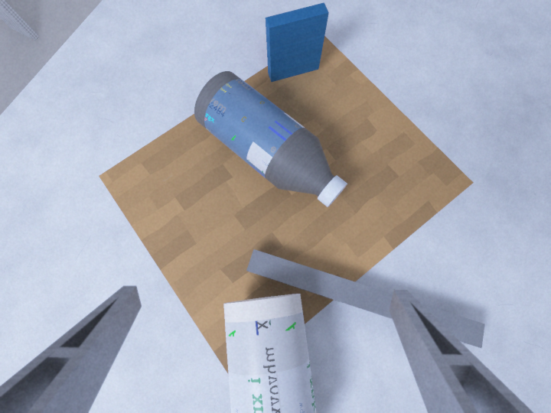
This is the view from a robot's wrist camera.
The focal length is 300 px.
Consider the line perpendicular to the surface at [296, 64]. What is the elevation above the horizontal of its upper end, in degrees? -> 0
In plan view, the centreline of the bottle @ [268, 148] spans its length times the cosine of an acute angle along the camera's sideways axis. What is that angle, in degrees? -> 41
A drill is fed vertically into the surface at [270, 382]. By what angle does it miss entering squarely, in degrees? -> 3
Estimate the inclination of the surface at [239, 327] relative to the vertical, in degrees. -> 56
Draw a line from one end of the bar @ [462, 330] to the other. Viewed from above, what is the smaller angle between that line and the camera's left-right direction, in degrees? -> 18
